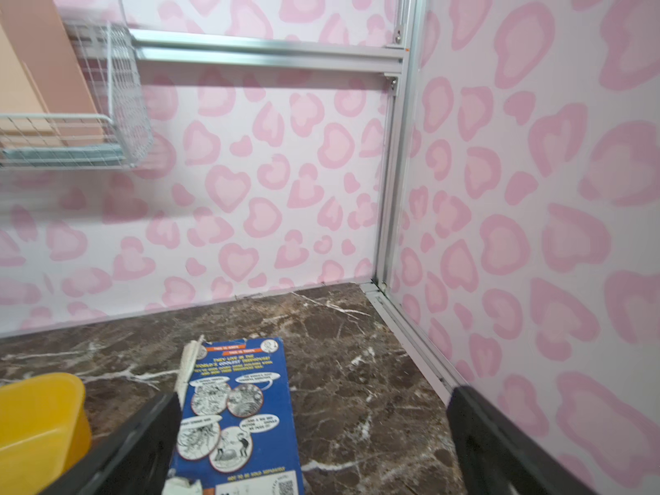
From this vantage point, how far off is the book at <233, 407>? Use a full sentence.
In camera coordinates, the book at <233, 407> has a depth of 28.5 cm.

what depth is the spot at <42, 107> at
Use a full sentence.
The spot at <42, 107> lies at roughly 23.1 cm from the camera.

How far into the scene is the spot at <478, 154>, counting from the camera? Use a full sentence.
The spot at <478, 154> sits 38.2 cm from the camera.

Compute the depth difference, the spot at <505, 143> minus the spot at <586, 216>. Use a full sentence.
Seen from the camera, the spot at <505, 143> lies further off than the spot at <586, 216> by about 6.8 cm.

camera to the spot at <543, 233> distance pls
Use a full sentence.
The camera depth at the spot at <543, 233> is 31.6 cm.

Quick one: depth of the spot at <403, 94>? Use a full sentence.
In this image, the depth of the spot at <403, 94> is roughly 47.1 cm.

